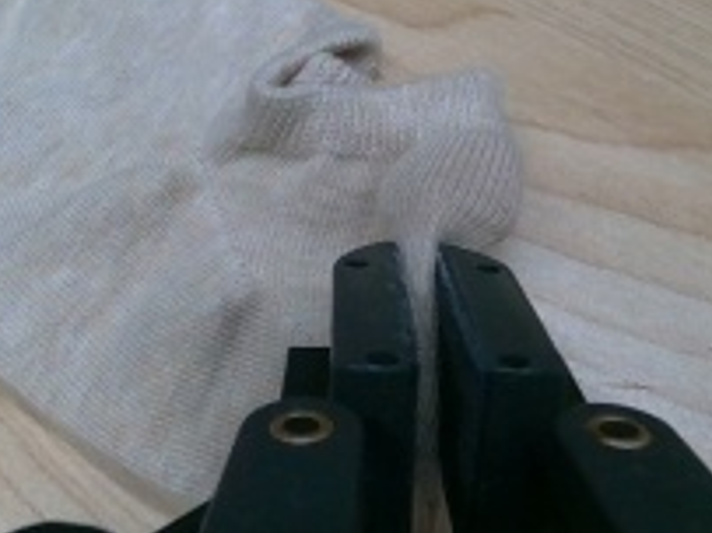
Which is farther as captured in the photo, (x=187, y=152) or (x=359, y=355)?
(x=187, y=152)

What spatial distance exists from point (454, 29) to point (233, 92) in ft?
0.16

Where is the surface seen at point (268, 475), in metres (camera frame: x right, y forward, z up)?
(-0.007, 0.064, -0.018)

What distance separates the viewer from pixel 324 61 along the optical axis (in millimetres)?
122

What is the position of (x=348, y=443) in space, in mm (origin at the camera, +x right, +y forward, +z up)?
(-1, 67, -16)

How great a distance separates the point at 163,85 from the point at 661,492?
3.77 inches

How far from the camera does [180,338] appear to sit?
9.6cm

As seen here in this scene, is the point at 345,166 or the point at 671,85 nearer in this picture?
the point at 345,166

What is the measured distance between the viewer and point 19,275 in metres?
0.10

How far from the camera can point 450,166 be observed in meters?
0.11

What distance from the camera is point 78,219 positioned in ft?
0.35

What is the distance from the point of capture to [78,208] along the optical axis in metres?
0.11

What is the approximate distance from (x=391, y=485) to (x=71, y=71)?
0.09 m

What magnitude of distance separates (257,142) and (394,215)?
25 millimetres

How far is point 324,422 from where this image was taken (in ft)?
0.23

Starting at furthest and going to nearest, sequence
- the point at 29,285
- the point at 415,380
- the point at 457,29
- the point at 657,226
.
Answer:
the point at 457,29 > the point at 657,226 > the point at 29,285 > the point at 415,380

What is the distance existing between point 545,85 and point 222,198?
65mm

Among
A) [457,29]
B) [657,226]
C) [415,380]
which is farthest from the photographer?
[457,29]

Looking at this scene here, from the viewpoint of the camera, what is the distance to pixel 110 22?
0.13m

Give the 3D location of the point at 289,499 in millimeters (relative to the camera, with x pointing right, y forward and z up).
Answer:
(-5, 60, -19)

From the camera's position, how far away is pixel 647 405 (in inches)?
4.32

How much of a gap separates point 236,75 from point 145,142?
19 mm

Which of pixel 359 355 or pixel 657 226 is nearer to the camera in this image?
pixel 359 355
